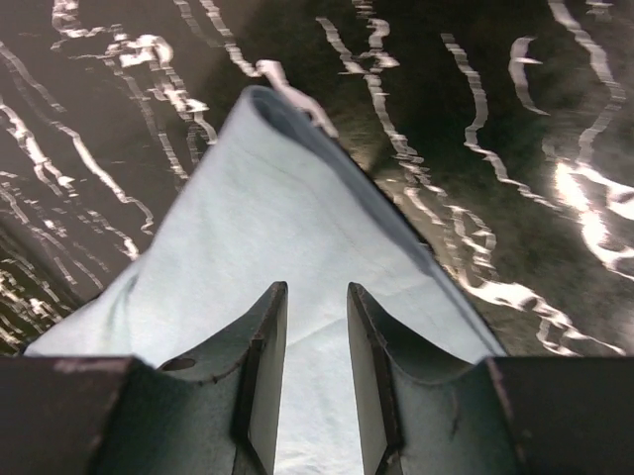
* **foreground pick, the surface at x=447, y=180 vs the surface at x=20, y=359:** surface at x=20, y=359
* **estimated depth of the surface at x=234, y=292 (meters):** 0.243
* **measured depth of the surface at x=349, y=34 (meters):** 0.150
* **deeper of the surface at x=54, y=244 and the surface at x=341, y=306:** surface at x=54, y=244
